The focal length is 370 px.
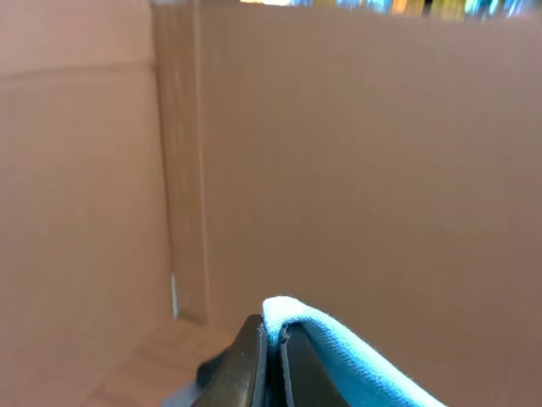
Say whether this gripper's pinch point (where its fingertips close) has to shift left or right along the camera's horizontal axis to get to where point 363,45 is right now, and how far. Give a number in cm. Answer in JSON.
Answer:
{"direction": "right", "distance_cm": 14.7}

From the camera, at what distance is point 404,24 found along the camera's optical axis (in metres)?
0.55

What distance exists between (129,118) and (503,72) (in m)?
0.63

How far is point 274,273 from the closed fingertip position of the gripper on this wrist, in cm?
73.1

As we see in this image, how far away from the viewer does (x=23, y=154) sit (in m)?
0.53

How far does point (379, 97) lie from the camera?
0.60 metres

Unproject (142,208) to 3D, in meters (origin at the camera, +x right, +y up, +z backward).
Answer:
(-0.275, -0.011, -0.790)

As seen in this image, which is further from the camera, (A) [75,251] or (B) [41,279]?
(A) [75,251]

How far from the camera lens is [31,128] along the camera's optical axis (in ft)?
1.73

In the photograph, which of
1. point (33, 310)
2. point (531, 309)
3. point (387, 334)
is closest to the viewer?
point (33, 310)

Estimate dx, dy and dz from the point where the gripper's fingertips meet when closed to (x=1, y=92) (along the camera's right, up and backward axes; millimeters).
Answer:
(-355, 180, -388)

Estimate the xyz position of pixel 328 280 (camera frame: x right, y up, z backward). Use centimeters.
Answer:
(12.0, -16.3, -77.3)

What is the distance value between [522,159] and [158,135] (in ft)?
2.22

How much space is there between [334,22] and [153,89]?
37.8 centimetres

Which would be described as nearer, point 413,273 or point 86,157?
point 86,157

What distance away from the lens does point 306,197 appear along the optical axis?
28.23 inches

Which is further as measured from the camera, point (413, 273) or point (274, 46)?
point (413, 273)

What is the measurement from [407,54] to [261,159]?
1.035 feet

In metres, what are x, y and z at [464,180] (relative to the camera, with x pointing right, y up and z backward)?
(0.320, 0.038, -0.600)

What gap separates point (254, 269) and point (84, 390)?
0.43 m

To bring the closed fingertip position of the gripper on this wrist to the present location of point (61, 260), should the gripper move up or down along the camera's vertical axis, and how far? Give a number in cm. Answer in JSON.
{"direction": "down", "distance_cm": 6.4}

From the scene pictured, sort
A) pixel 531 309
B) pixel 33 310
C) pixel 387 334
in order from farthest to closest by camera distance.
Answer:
pixel 387 334
pixel 531 309
pixel 33 310

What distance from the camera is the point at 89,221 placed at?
0.66 m

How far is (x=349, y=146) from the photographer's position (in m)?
0.65

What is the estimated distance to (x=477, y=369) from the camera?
2.378 ft

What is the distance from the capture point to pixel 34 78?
0.52m

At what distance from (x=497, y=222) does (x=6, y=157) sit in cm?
75.6
